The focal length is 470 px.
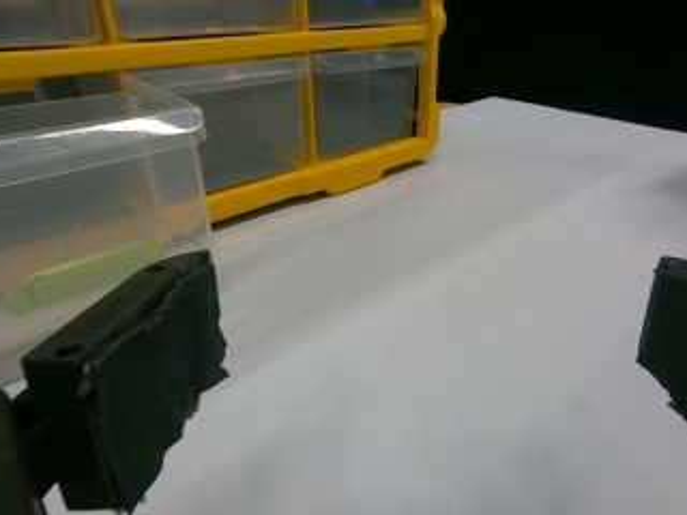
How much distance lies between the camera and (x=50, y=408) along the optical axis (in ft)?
0.21

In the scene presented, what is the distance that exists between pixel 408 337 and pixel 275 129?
0.616 ft

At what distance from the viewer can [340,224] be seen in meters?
0.33

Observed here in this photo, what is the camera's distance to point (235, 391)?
0.20 m

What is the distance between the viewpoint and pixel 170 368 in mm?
81

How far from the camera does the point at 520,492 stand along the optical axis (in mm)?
154

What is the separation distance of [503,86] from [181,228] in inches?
28.39

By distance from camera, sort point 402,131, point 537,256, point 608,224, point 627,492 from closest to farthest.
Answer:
point 627,492 → point 537,256 → point 608,224 → point 402,131

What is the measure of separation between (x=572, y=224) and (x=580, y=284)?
0.08 m

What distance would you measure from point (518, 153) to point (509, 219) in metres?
0.16

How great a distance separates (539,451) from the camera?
0.17 metres

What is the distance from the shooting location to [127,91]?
260 mm

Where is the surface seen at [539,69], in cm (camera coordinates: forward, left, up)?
(72.3, -31.7, 30.3)

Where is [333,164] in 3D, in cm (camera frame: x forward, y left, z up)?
(37.0, 0.7, 7.3)

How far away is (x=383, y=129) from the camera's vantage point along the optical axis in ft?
1.32

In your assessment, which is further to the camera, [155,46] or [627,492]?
[155,46]

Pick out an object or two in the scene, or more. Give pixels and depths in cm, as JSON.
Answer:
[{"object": "drawer", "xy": [48, 204], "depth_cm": 18.7}]

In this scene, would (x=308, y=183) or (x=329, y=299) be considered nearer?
(x=329, y=299)
